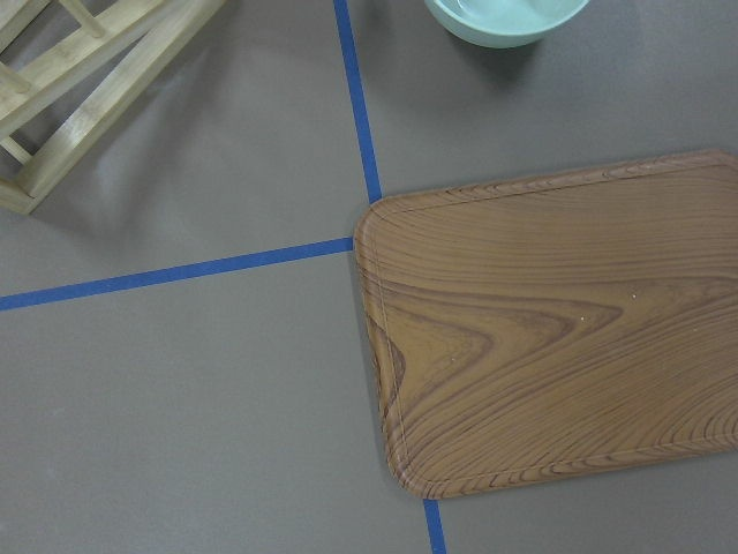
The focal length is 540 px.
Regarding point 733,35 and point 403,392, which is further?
point 733,35

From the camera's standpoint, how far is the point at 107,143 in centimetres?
40.2

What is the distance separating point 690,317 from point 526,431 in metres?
0.144

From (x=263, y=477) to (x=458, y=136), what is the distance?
11.32 inches

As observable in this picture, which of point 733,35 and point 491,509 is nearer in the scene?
point 491,509

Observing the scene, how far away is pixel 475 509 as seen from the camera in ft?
1.251

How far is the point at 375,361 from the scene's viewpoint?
0.382m

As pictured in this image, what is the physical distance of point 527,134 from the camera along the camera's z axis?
40.6cm

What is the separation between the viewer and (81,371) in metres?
0.388

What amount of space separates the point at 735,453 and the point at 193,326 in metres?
0.403

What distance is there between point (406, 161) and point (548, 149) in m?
0.107

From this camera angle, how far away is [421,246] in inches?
15.21

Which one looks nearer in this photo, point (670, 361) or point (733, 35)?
point (670, 361)

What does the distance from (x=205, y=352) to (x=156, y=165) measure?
14.4 cm

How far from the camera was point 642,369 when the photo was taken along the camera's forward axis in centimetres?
38.2

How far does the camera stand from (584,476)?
0.384m

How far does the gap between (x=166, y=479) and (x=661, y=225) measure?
0.401 meters

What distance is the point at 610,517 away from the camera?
1.250 feet

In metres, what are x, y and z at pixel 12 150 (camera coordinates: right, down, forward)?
(-0.259, -0.094, 0.386)

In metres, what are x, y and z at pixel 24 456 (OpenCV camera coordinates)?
(-0.247, 0.126, 0.382)

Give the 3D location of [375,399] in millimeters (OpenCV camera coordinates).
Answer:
(4, 87, 388)
